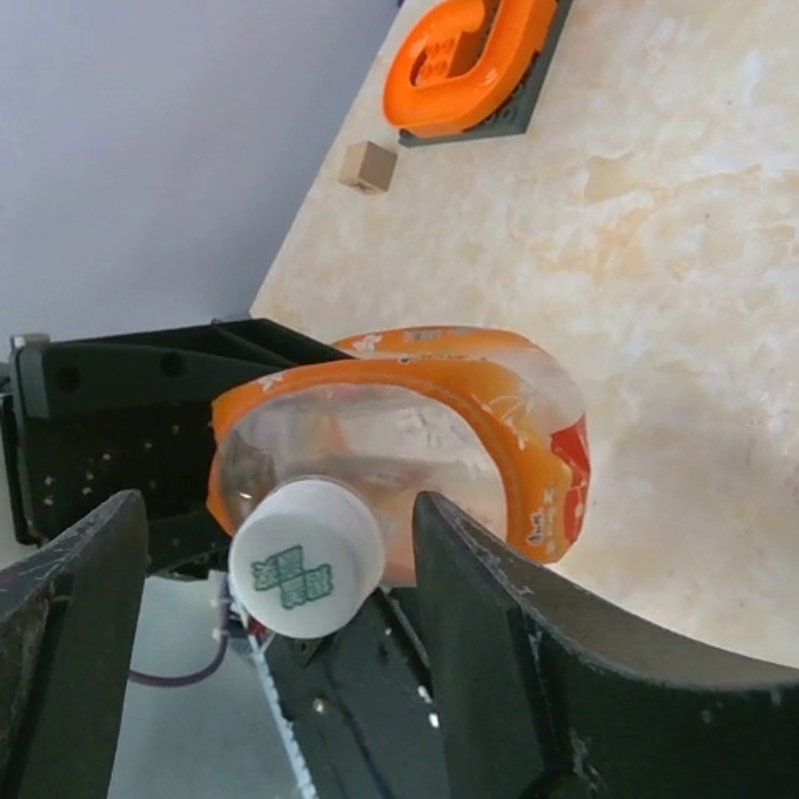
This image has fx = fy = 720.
the bottle @ [443, 415]/the white cap @ [307, 548] farther from lens:
bottle
the white cap @ [307, 548] width, estimated (meters):
0.03
